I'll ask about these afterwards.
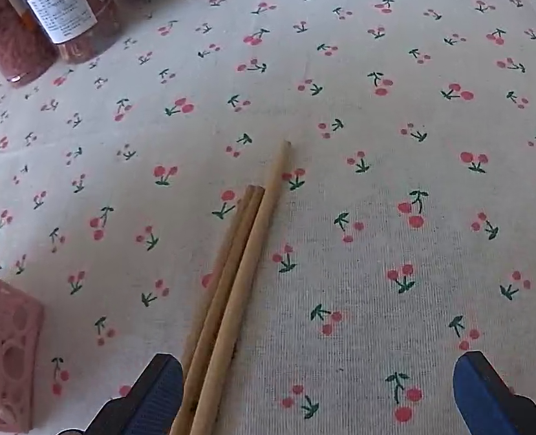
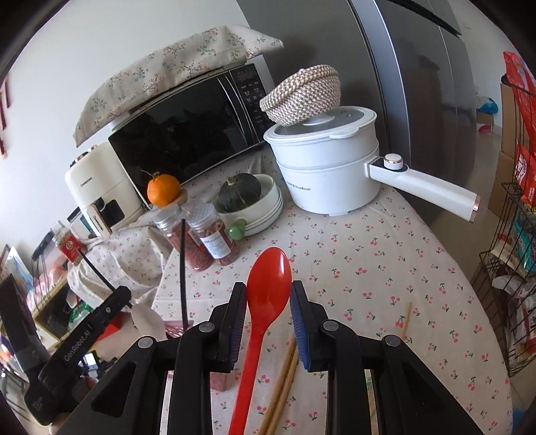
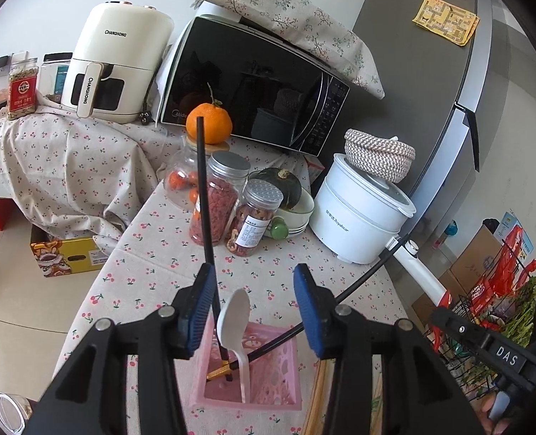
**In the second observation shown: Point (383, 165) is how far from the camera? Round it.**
About 30cm

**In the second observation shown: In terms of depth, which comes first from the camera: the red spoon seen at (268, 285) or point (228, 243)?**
The red spoon seen at (268, 285)

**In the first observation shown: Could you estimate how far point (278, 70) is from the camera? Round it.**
About 22cm

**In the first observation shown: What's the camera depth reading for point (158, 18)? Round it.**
About 27cm

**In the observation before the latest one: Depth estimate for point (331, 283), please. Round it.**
About 31cm

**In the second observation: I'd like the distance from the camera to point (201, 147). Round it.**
About 51cm

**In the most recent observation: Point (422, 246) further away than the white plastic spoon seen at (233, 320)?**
Yes

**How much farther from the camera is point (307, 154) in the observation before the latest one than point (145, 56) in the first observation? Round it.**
7cm

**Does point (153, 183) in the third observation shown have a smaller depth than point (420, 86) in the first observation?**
No

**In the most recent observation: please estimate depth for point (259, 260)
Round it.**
About 38cm

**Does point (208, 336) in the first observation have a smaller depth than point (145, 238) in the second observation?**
Yes

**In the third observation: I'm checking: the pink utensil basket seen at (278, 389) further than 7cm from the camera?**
Yes

